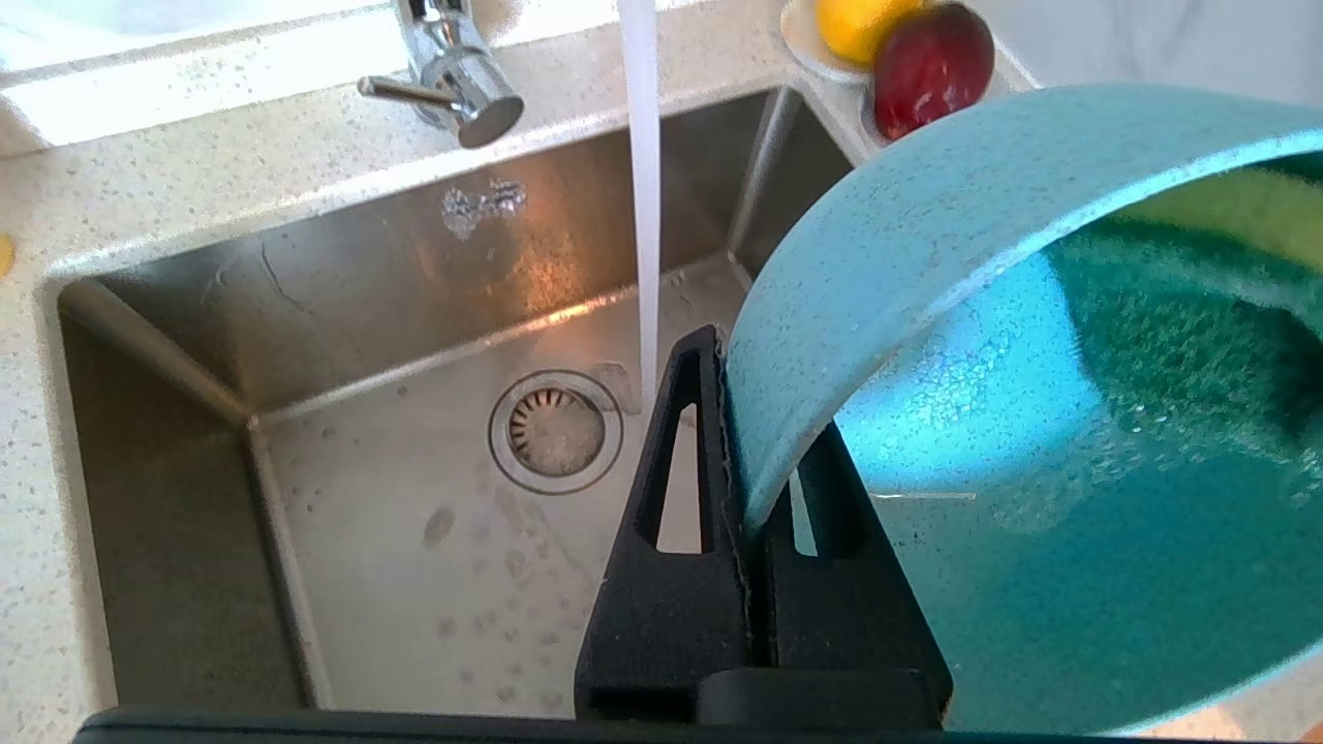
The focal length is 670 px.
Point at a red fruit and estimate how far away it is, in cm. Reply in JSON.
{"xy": [934, 58], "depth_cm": 44.4}
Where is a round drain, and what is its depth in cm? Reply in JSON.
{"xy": [553, 430], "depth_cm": 59.1}
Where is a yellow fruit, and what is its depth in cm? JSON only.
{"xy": [856, 44], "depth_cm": 49.4}
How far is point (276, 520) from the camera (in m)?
0.527
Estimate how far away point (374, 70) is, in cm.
44.8
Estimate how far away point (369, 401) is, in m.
0.582
